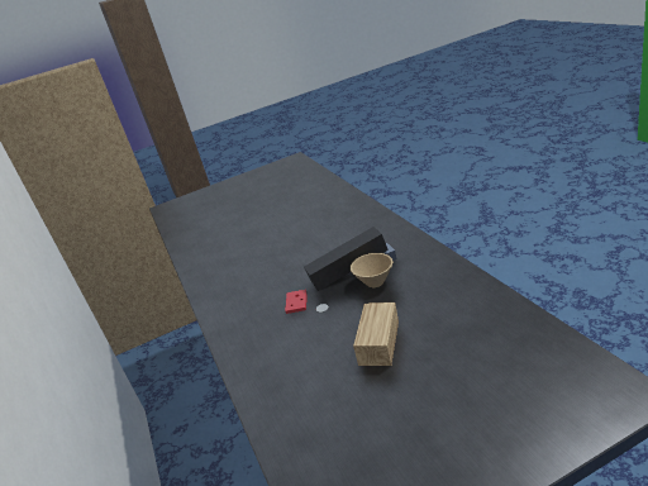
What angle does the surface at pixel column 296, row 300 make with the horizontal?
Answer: approximately 0 degrees
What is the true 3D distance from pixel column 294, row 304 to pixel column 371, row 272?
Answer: approximately 7.1 inches
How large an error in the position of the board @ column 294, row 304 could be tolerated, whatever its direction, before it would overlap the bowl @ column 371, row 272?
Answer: approximately 4.4 inches
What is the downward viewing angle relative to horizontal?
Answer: approximately 29 degrees
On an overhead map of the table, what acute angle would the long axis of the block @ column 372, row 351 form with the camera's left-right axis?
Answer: approximately 77 degrees
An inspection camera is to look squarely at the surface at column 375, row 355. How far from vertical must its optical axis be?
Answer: approximately 90 degrees
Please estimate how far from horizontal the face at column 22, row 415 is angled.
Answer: approximately 90 degrees
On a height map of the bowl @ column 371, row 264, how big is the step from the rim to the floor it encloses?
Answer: approximately 1.6 inches
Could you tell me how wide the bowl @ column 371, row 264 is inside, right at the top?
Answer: approximately 3.2 inches
